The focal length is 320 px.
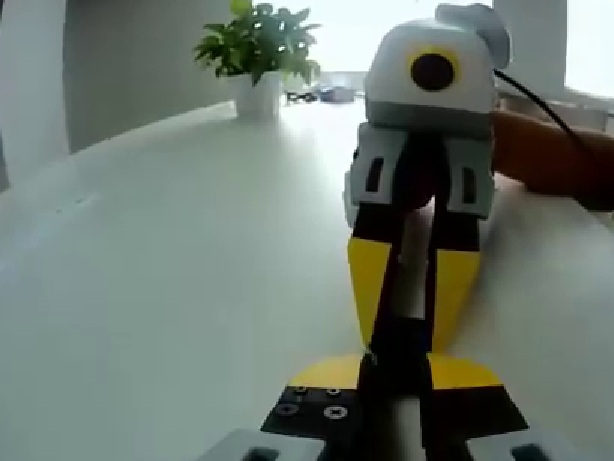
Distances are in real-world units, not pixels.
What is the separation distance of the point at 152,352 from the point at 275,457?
11.5 cm

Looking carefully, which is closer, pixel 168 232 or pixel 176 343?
pixel 176 343

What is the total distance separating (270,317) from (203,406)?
0.203ft

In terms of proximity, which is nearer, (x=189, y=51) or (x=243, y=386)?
(x=243, y=386)

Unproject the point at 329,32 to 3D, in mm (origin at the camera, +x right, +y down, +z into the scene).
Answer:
(89, -1414, 1977)

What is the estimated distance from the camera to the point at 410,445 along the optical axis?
9.2 cm

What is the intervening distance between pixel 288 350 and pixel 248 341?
0.022 meters

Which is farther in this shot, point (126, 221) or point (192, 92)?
point (192, 92)

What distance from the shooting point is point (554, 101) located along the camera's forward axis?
160.0cm

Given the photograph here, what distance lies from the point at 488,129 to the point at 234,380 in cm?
19.1

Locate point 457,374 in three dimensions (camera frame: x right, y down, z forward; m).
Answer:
(0.045, 0.047, 0.086)

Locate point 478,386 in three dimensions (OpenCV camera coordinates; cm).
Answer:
(4.8, 4.9, 7.8)

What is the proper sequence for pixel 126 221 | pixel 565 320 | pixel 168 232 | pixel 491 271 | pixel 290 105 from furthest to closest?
pixel 290 105 > pixel 126 221 > pixel 168 232 > pixel 491 271 > pixel 565 320

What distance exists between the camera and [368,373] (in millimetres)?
110

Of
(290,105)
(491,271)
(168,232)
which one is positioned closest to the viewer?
(491,271)

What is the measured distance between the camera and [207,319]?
0.549ft

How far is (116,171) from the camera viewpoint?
1.595ft

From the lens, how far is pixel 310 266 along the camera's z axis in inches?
8.00

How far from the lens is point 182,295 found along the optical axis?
187 millimetres

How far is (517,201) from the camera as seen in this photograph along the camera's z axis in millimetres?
256

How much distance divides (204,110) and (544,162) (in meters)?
1.319

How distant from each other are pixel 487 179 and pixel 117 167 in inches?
23.18

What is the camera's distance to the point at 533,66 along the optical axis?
1.585 meters
